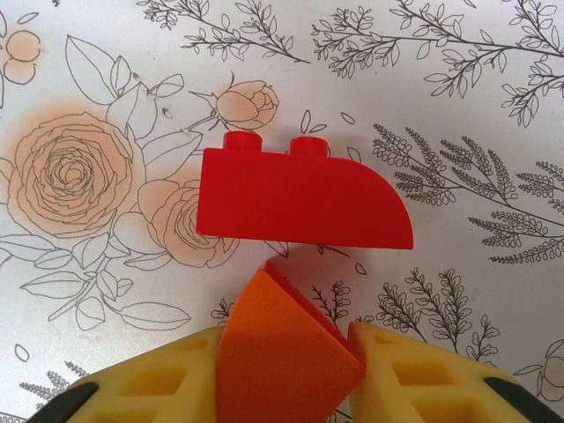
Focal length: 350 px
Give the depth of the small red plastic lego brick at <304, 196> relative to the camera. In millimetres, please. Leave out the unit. 75
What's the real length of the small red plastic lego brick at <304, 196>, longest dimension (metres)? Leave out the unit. 0.044
